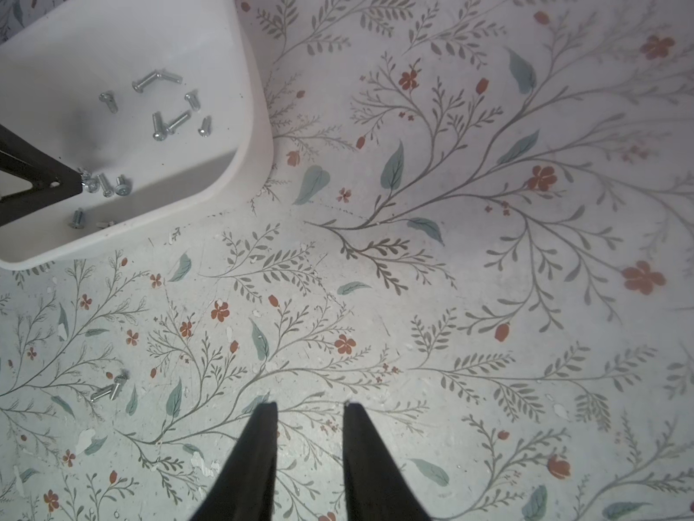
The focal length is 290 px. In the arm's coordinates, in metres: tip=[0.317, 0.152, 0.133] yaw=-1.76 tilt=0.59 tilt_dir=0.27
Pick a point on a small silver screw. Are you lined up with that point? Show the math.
Small silver screw: pixel (107, 96)
Spot straight below the gripper: (357, 339)
Error right in the picture ≈ -0.228 m
Error up in the picture ≈ 0.196 m
Picture right, in the arm's axes = (cos(yaw), sin(yaw)) = (cos(-1.76), sin(-1.76)) = (-0.188, -0.982)
Picture up, in the arm's axes = (-sin(yaw), cos(yaw)) = (0.982, -0.188)
Move = error right × picture right + error up × picture up = -0.228 × (-0.188, -0.982) + 0.196 × (0.982, -0.188) = (0.235, 0.187) m
Goal = tip + move = (0.317, 0.152) + (0.235, 0.187) = (0.552, 0.339) m
Distance to move = √(0.235² + 0.187²) = 0.300 m
Lined up (within 0.02 m)? 0.300 ≥ 0.02, so no
